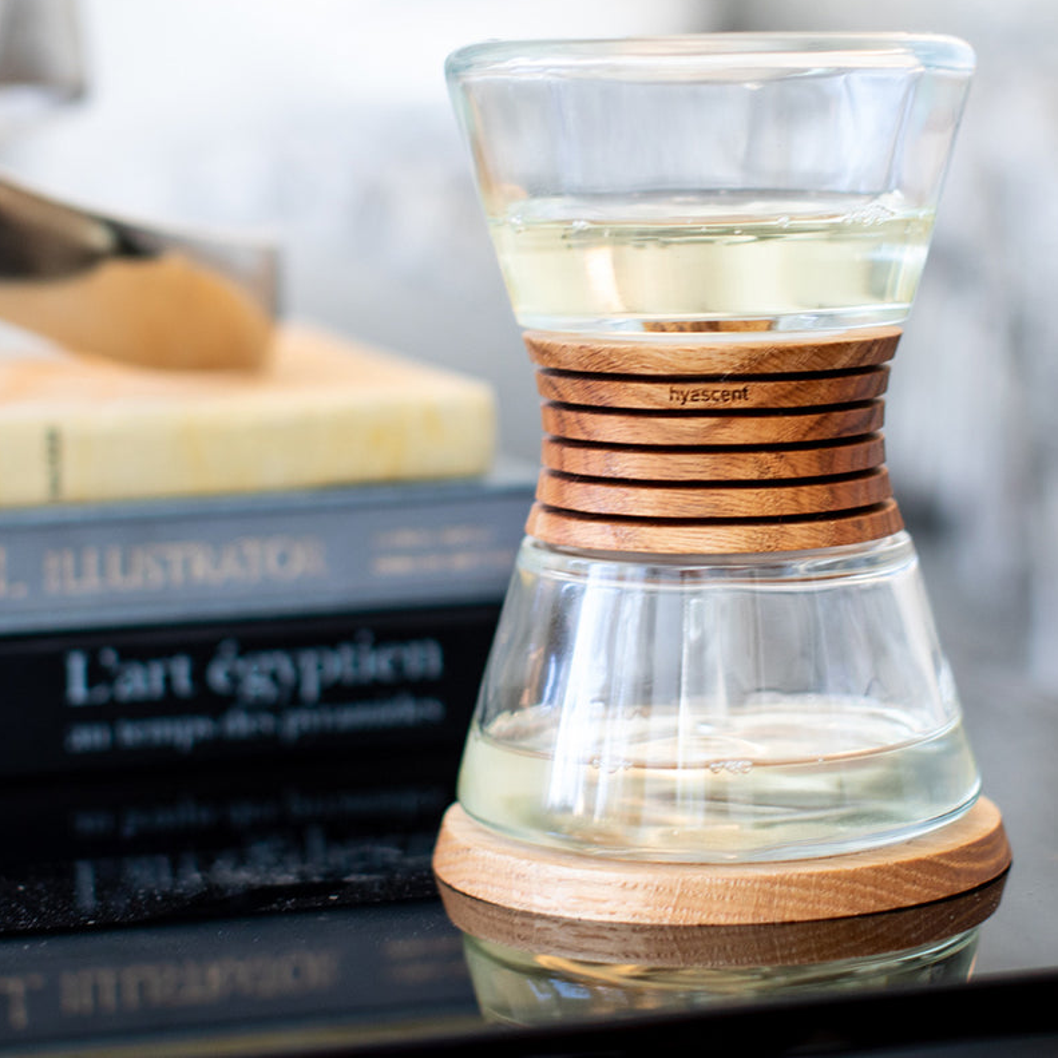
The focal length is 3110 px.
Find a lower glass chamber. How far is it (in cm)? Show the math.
Pixel: (716, 706)
Opposite edges: (479, 706), (957, 702)
Size in the image = sqrt((957 - 479)^2 + (706 - 702)^2) = 478 px
Physical size: about 7.6 cm
Depth = focal length * physical size / size in the image = 3110 * 7.6 / 478 = 49.4 cm
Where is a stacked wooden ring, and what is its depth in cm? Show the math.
Pixel: (710, 442)
Opposite edges: (547, 447), (879, 442)
Size in the image = sqrt((879 - 547)^2 + (447 - 442)^2) = 332 px
Physical size: about 5.3 cm
Depth = focal length * physical size / size in the image = 3110 * 5.3 / 332 = 49.6 cm
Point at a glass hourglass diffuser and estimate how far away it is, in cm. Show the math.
Pixel: (713, 447)
Opposite edges: (713, 35), (713, 859)
Size in the image = 859 - 35 = 824 px
Physical size: about 13.0 cm
Depth = focal length * physical size / size in the image = 3110 * 13.0 / 824 = 49.1 cm
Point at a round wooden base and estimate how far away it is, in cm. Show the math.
Pixel: (720, 886)
Opposite edges: (446, 880), (1009, 866)
Size in the image = sqrt((1009 - 446)^2 + (880 - 866)^2) = 563 px
Physical size: about 9.0 cm
Depth = focal length * physical size / size in the image = 3110 * 9.0 / 563 = 49.7 cm
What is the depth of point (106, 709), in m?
0.636
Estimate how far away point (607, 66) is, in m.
0.476
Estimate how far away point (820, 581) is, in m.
0.497
